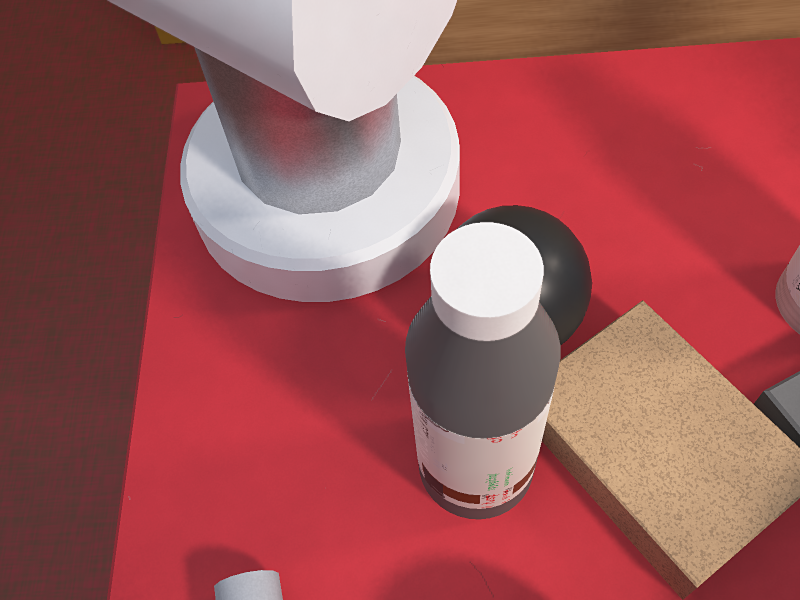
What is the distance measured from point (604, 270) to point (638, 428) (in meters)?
0.093

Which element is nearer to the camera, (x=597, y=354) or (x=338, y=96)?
(x=338, y=96)

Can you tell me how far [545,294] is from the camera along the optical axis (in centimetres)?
32.3

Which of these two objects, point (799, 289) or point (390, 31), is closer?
point (390, 31)

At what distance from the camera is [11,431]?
4.108ft

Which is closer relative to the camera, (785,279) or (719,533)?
(719,533)

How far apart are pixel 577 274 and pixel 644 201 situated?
0.105 m

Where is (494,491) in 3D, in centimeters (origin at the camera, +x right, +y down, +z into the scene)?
(3.5, 7.1, 30.8)

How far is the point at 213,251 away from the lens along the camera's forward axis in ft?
1.292

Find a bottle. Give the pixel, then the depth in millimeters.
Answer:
[481,370], 235 millimeters

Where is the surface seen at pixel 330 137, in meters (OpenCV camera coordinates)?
(-0.028, -0.066, 0.338)

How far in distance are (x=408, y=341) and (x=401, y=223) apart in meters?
0.123

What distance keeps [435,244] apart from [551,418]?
0.108m

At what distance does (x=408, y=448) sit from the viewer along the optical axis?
35.5 cm

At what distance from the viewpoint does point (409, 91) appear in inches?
16.28

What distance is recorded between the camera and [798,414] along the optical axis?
32.7 cm

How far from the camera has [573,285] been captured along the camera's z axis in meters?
0.329

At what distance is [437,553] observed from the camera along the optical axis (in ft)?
1.088
